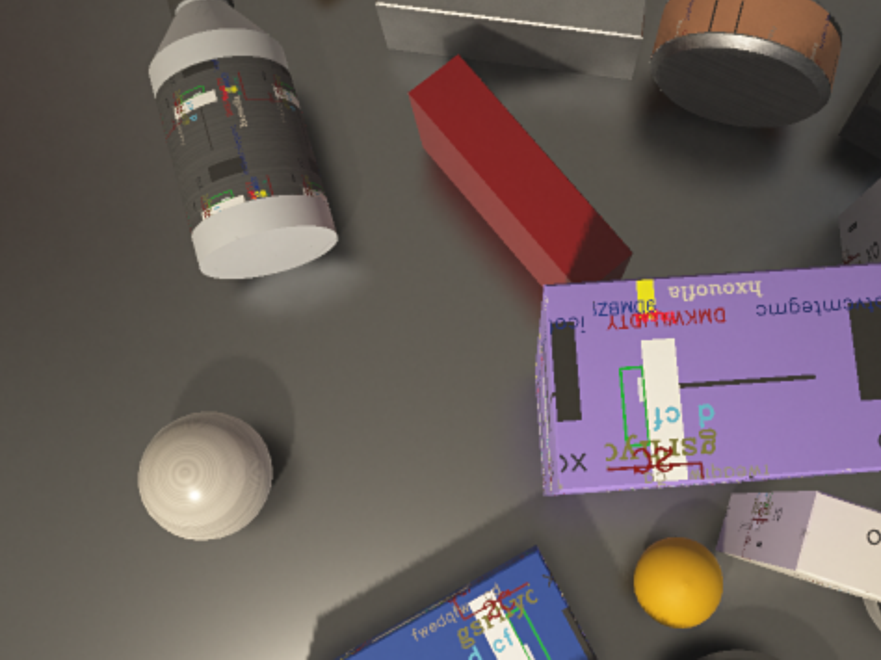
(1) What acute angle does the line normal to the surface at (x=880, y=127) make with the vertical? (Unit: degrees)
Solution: 89
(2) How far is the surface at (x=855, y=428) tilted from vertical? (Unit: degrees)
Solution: 90
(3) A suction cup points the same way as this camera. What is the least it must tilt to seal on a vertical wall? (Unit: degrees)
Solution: 79
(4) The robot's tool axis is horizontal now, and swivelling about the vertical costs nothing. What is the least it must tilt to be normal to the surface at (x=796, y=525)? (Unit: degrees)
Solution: 0
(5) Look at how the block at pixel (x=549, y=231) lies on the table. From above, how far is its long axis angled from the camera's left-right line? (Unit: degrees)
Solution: 51
